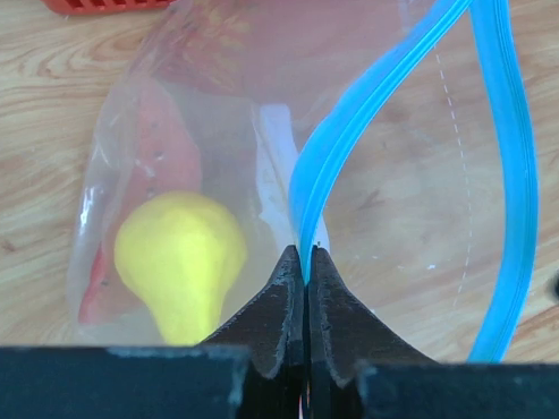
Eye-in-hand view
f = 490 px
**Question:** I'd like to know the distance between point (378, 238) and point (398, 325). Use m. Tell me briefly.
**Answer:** The segment joining point (378, 238) and point (398, 325) has a length of 0.068 m.

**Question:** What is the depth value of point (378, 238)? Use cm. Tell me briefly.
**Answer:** Point (378, 238) has a depth from the camera of 37.7 cm.

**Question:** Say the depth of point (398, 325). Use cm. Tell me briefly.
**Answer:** From the lens, point (398, 325) is about 37.0 cm away.

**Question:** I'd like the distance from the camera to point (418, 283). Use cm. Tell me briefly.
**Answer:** The estimated depth of point (418, 283) from the camera is 37.6 cm.

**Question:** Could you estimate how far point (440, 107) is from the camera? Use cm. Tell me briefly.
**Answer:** The z-distance from the camera to point (440, 107) is 39.8 cm.

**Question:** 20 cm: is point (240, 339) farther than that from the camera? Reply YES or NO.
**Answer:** NO.

